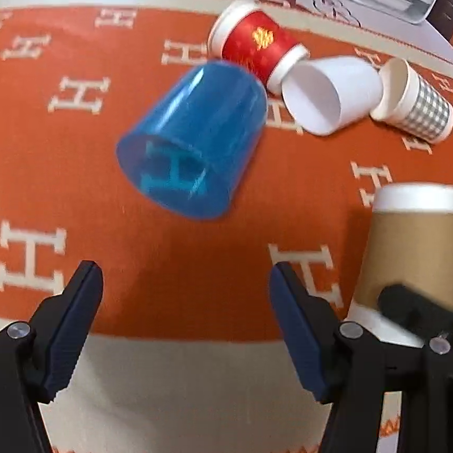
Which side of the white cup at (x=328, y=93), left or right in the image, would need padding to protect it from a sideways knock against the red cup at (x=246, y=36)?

left

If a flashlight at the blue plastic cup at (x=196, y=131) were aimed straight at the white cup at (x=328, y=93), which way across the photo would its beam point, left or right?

right

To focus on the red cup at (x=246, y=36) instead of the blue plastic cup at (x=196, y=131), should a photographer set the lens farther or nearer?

farther

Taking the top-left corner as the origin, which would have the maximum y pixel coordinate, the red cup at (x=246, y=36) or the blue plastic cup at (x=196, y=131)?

the blue plastic cup

